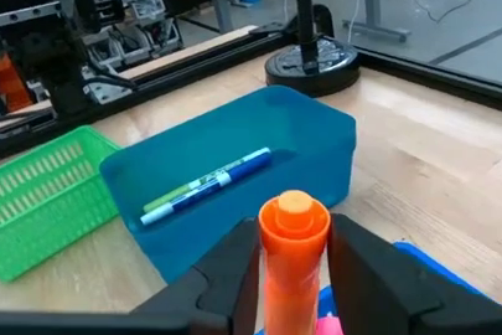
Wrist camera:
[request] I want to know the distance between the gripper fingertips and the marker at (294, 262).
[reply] about 0.9 cm
